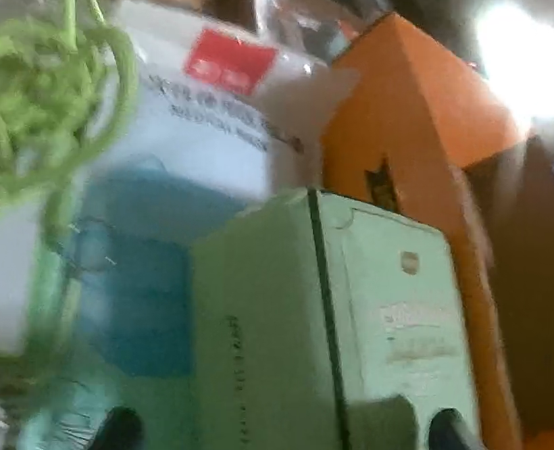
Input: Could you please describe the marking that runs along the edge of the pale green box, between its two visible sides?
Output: A thin dark stripe
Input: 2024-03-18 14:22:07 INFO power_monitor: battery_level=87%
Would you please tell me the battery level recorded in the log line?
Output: The recorded battery level is 87%.
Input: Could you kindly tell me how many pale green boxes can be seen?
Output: There is one pale green box.
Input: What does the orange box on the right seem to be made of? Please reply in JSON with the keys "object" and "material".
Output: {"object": "orange box", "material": "cardboard"}
Input: how much further back is the white-and-blue mask packet at pixel 181,151 compared to the spot at 373,441
Measure in inches.
Output: 3.8
Input: Any idea how far the white-and-blue mask packet at pixel 181,151 is from the spot at 101,389, in inches?
Output: 4.4
